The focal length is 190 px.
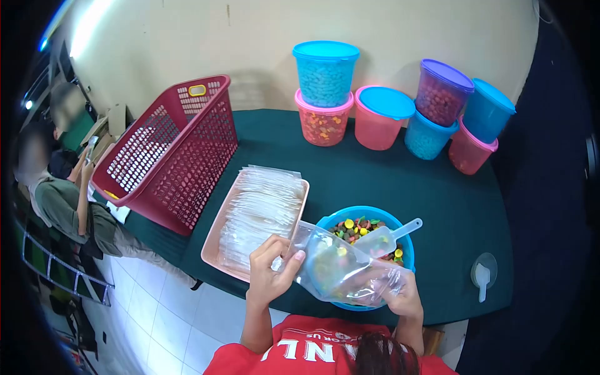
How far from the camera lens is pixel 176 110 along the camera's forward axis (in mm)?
683

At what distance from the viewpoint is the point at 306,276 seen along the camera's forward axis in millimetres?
254

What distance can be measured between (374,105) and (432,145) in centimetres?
27.5

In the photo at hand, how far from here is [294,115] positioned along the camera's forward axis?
950mm

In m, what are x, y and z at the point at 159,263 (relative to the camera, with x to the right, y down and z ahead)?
(-0.863, 0.490, 0.818)

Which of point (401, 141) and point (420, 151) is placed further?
point (401, 141)

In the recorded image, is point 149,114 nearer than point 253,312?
No

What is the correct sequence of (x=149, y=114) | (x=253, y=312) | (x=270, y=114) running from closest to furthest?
(x=253, y=312), (x=149, y=114), (x=270, y=114)

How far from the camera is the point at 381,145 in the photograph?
0.703m

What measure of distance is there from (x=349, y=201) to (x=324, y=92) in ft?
1.414

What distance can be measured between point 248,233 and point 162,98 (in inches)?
27.96

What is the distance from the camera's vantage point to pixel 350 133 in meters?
0.746

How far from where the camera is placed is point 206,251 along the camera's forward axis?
44.7 cm

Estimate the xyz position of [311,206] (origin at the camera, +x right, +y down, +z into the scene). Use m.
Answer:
(0.027, 0.099, 0.748)

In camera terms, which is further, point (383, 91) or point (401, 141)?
point (401, 141)

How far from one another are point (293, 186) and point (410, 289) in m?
0.393

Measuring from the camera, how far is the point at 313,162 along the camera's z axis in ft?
2.455

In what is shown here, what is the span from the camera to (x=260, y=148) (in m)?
0.749

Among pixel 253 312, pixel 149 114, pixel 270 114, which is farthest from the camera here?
pixel 270 114

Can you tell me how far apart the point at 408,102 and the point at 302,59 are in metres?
0.390

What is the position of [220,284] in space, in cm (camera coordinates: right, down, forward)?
(-23.2, 28.1, 43.3)

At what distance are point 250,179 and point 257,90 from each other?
0.518 m

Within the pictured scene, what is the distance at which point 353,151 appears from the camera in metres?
0.748
